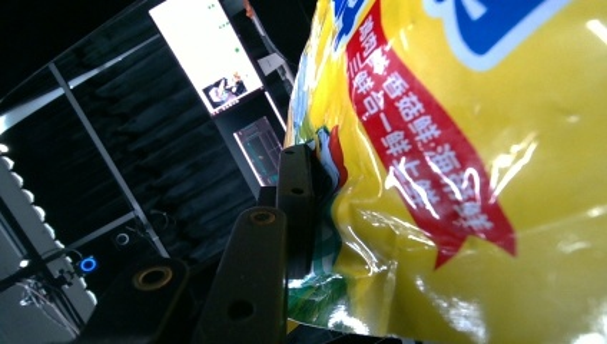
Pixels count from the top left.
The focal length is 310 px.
Input: Quick one: how much further out is point (238, 189) than point (222, 82)?
Output: about 44cm
Input: is point (152, 108) further away than 460cm from cam
True or false?
Output: false
Input: Relative to the camera, is point (129, 70) farther off than point (56, 265)? True or false?
Output: true
Input: Work out how far point (105, 59) is from the camera's viewpoint.
Output: about 327cm
Input: Estimate depth: point (182, 48).
Output: about 285cm
